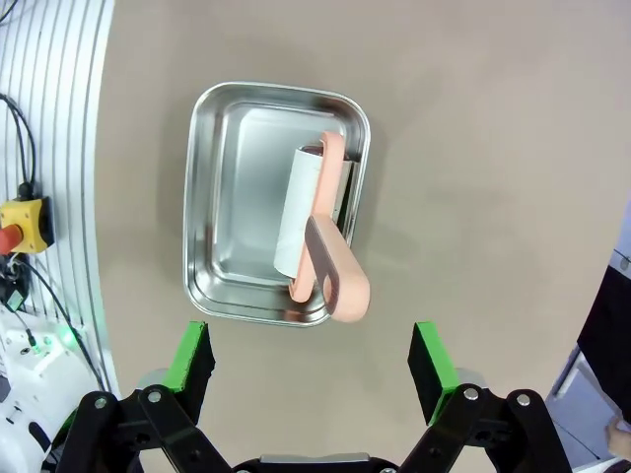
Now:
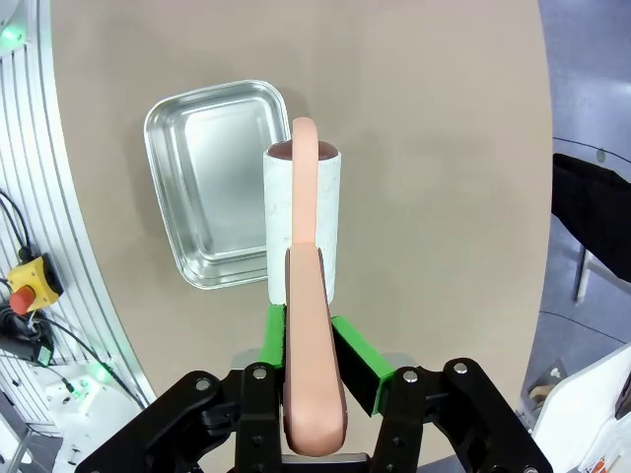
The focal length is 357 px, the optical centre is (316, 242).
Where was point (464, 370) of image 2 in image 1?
on the gripper
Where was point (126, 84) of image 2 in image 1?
[189, 48]
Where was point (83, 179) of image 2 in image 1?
[107, 139]
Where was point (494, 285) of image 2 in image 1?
[504, 383]
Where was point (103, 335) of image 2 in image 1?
[81, 299]
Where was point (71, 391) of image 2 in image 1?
[32, 345]
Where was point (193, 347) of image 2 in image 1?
[174, 357]
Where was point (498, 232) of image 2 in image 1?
[528, 333]
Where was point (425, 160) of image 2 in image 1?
[487, 241]
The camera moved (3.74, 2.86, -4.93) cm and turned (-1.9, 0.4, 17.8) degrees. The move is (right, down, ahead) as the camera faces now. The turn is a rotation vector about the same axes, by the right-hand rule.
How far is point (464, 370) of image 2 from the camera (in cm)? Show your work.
Same point in image 1: it moves with the camera, so can't triangulate
Depth ≈ 10.5 cm
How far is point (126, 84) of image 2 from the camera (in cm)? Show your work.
Same point in image 1: (189, 48)
Lens distortion: too large to triangulate
Depth ≈ 31.1 cm
